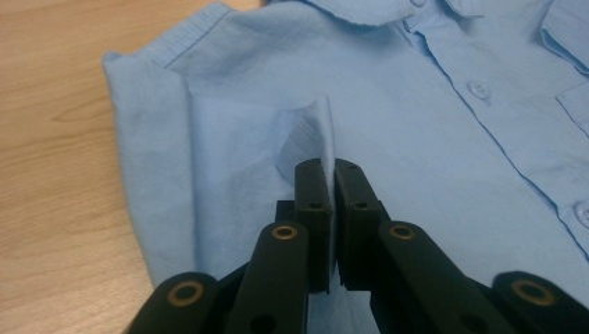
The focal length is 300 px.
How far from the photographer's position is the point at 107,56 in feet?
0.343

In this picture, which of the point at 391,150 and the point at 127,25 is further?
the point at 127,25

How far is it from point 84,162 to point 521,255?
0.169 metres

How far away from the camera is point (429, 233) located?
106 mm

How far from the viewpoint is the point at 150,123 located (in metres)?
0.097

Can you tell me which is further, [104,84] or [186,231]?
[104,84]

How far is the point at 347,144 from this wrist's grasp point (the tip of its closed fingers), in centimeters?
2.1

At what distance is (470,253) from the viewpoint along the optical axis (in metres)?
0.105

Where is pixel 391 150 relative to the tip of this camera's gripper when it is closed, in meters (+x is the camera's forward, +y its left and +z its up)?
(0.012, -0.030, 0.013)

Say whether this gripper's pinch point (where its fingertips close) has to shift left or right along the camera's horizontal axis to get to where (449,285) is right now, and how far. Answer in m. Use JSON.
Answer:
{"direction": "right", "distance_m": 0.017}

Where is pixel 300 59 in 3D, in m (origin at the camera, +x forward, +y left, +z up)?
(0.148, -0.004, 0.053)

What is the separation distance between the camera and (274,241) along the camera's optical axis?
67 mm

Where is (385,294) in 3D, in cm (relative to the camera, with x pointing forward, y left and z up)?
(6.7, -2.1, -2.9)

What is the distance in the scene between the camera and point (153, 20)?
0.149 metres

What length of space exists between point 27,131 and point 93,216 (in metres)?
0.046

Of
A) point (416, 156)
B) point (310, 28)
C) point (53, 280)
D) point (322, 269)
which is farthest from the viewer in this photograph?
point (310, 28)

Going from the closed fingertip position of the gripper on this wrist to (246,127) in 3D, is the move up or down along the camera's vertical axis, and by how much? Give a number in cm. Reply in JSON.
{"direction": "up", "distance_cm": 2.1}

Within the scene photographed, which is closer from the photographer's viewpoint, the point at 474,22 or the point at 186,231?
the point at 186,231

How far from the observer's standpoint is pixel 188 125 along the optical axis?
100 mm

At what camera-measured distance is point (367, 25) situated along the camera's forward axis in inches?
6.08

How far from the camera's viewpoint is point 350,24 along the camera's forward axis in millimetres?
155

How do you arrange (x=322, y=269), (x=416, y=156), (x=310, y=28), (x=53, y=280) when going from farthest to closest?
(x=310, y=28) > (x=416, y=156) > (x=53, y=280) > (x=322, y=269)

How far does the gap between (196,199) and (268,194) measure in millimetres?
23

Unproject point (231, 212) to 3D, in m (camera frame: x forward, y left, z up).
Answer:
(0.097, 0.020, -0.015)

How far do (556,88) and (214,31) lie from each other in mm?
193

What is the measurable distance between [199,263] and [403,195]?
75mm

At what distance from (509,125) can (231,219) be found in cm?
14.8
